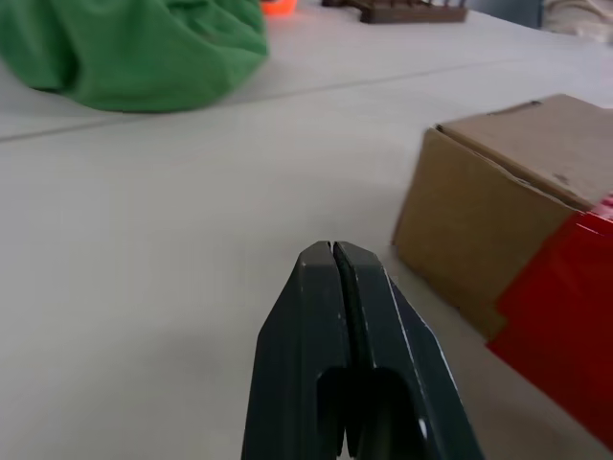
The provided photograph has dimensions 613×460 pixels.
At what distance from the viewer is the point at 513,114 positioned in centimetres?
13.8

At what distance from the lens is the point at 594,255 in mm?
93

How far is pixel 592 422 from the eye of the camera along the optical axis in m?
0.106

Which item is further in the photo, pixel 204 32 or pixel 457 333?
pixel 204 32

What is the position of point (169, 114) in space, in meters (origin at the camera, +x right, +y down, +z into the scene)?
(-0.085, -0.073, 0.234)

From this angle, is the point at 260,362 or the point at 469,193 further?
the point at 469,193

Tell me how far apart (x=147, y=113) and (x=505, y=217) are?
211 millimetres

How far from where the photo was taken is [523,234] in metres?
0.106

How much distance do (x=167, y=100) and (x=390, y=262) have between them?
164 mm

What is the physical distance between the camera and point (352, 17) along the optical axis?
1.767ft

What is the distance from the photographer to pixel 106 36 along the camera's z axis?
20.6 cm

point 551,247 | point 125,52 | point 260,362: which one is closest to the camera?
point 260,362

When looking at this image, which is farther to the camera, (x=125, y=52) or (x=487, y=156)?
(x=125, y=52)

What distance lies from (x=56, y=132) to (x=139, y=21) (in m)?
0.075

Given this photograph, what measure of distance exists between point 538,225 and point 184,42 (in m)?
0.198

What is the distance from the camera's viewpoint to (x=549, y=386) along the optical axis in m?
0.114

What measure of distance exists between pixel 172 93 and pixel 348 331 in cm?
20.4

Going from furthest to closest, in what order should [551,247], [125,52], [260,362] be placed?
[125,52]
[551,247]
[260,362]

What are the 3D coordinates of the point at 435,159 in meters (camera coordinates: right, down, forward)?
(0.042, -0.023, 0.123)

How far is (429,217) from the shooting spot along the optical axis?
0.135 m

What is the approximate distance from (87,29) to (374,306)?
232mm

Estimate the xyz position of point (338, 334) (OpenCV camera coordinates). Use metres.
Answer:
(0.005, 0.017, 0.060)

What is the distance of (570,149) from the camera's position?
0.386 feet
